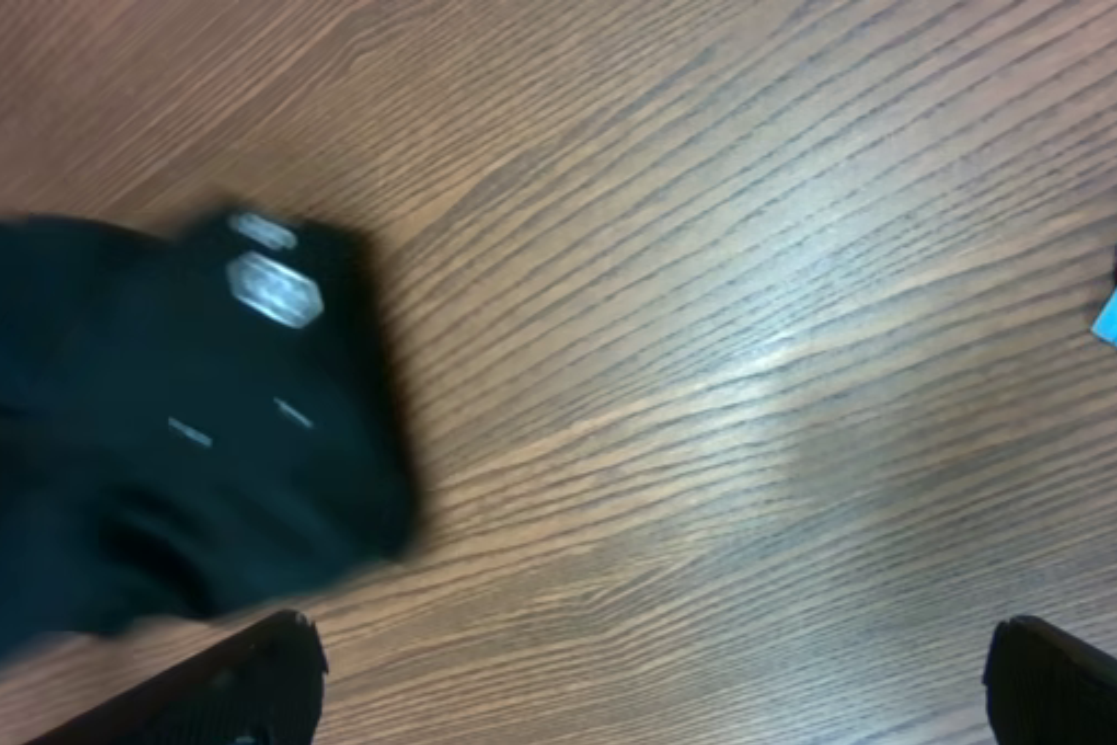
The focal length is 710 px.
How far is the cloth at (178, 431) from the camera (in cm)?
36.0
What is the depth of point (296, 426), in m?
0.33
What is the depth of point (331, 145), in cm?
34.5
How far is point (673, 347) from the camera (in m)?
0.30
